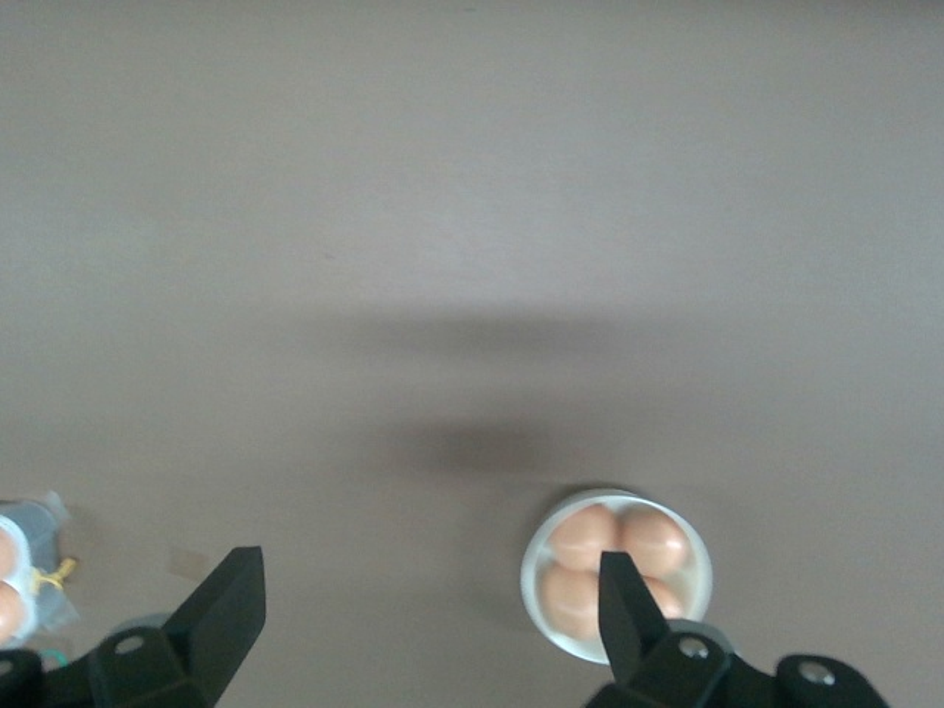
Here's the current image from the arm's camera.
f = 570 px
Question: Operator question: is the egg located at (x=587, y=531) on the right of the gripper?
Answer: Yes

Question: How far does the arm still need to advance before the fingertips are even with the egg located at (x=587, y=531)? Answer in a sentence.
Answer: Along where the gripper points, the separation between its tips and the egg located at (x=587, y=531) is 19.5 centimeters.

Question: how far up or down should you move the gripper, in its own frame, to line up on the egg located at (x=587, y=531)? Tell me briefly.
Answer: It's 7.6 centimeters down.

